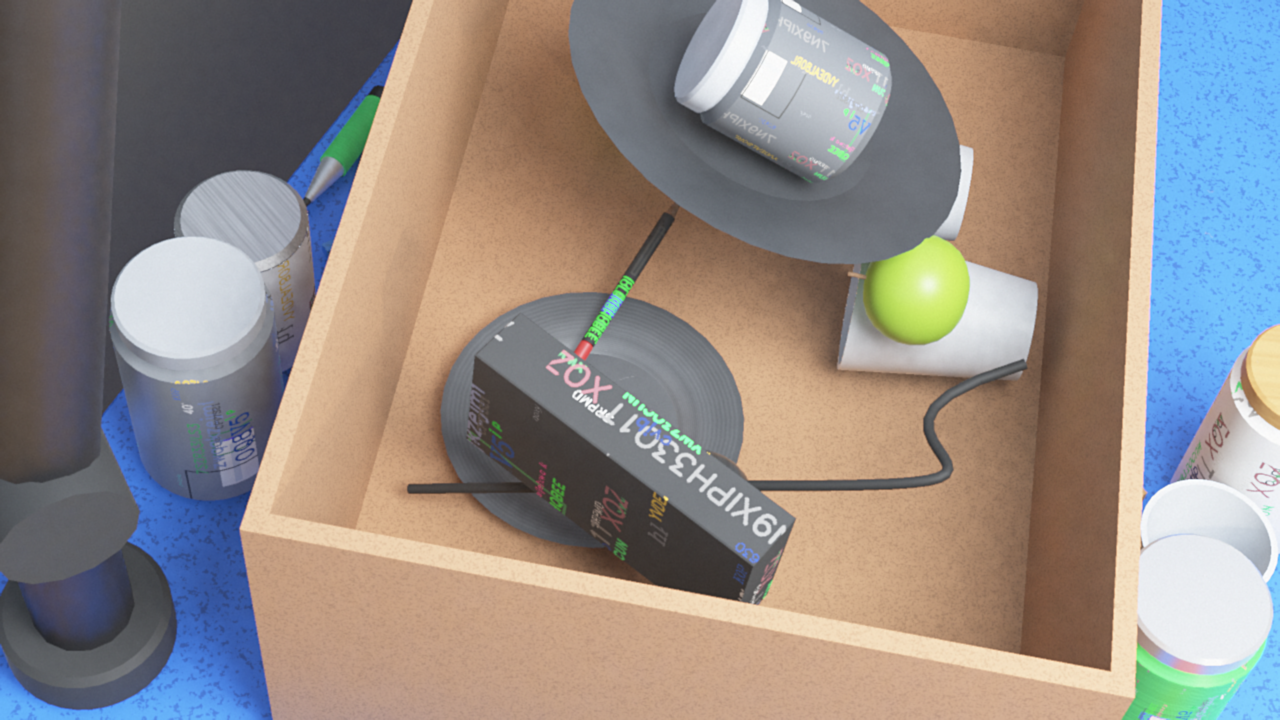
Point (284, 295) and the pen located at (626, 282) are 20.8 cm apart.
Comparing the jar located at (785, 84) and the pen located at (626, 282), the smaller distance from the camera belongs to the jar.
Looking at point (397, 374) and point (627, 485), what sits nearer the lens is point (627, 485).
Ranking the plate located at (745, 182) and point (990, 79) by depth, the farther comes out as point (990, 79).
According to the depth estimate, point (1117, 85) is 118.3 cm from the camera.
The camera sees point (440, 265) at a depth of 128.3 cm.
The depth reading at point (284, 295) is 117.3 cm.
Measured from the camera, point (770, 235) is 110.5 cm away.
